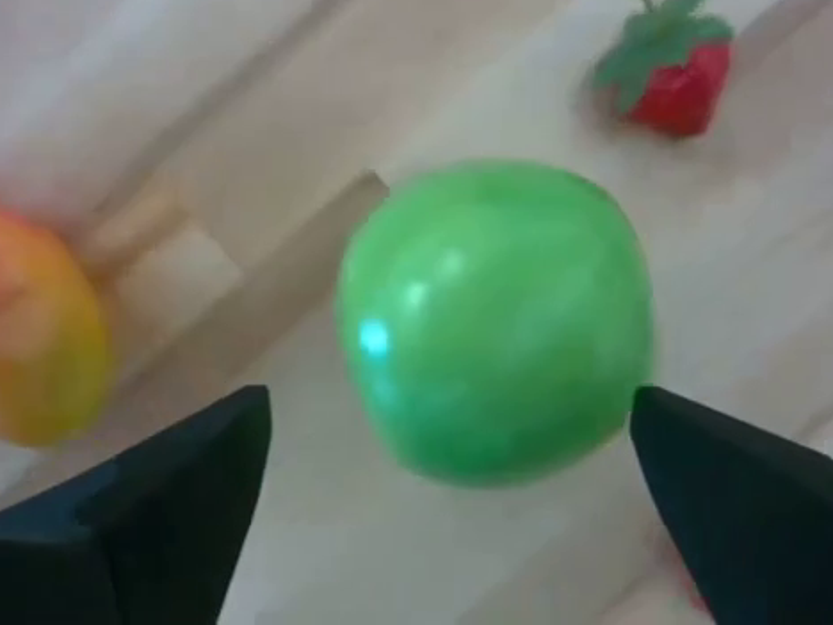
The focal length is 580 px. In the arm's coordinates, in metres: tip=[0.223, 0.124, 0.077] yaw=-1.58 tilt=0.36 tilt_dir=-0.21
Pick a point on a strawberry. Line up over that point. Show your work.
Strawberry: pixel (673, 73)
Where the gripper would land: (448, 403)
Error right in the image: about 0.068 m
Error up in the image: about 0.085 m
Image right, in the arm's axes = (cos(yaw), sin(yaw)) = (cos(-1.58), sin(-1.58)) = (-0.009, -1.000)
Image up, in the arm's axes = (-sin(yaw), cos(yaw)) = (1.000, -0.009)
Move = error right * image right + error up * image up = 0.068 * (-0.009, -1.000) + 0.085 * (1.000, -0.009) = (0.084, -0.069) m
New position = tip + move = (0.223, 0.124) + (0.084, -0.069) = (0.307, 0.055) m
Length of the move = sqrt(0.084^2 + (-0.069)^2) = 0.109 m
Already lined up (within 0.02 m)? 0.109 >= 0.02, so no
